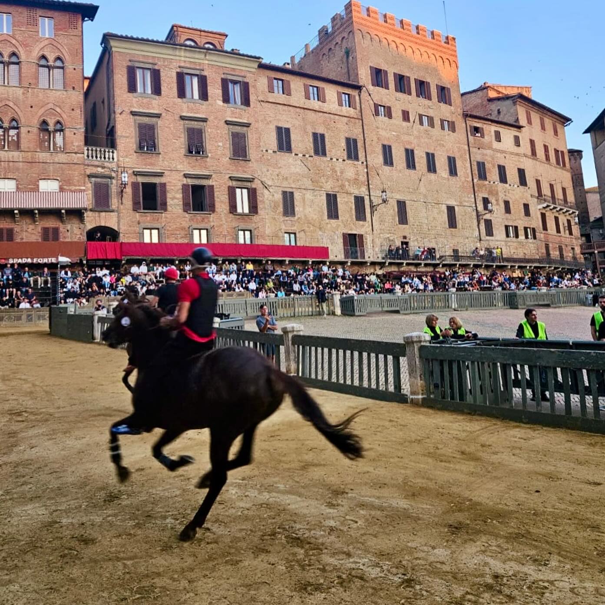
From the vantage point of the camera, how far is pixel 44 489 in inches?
201

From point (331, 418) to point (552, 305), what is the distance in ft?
103

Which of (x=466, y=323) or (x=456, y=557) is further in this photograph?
(x=466, y=323)

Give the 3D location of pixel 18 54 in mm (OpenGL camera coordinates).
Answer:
(-19878, 17412, -33844)

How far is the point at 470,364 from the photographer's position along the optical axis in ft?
26.7

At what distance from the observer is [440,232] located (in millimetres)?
49062

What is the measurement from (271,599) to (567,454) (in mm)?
4386

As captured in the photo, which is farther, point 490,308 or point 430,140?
point 430,140

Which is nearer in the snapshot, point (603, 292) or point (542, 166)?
point (603, 292)

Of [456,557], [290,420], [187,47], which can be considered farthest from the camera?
[187,47]

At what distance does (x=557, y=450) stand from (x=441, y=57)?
56.2 meters

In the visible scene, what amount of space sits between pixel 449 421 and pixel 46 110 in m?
36.6

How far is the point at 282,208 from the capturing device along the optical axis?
134 feet

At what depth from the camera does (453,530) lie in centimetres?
387

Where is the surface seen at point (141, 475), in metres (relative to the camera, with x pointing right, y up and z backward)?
(-1.82, -1.96, -5.47)

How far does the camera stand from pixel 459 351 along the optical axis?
825 centimetres

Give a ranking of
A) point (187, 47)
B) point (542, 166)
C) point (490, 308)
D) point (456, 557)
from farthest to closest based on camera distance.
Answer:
point (542, 166), point (187, 47), point (490, 308), point (456, 557)

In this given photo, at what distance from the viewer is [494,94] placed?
207 feet

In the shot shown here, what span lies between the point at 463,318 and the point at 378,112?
2757cm

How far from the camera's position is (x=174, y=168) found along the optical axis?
3678 cm

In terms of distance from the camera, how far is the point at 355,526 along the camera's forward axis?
3.96 meters

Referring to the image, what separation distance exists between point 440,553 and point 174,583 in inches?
73.4

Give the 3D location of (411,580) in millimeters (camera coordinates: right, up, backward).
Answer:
(708, -1805, -3135)
